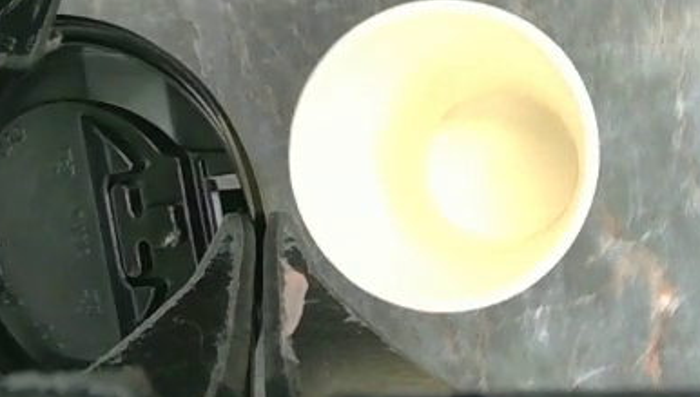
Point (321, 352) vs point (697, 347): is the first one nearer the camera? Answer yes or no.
yes
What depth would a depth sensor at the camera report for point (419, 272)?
The z-distance from the camera to point (419, 272) is 25.3 cm.
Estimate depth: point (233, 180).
The range from the camera to point (233, 180) is 15.7 cm.
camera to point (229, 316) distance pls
The photo places point (229, 316) at a depth of 9.5 cm.
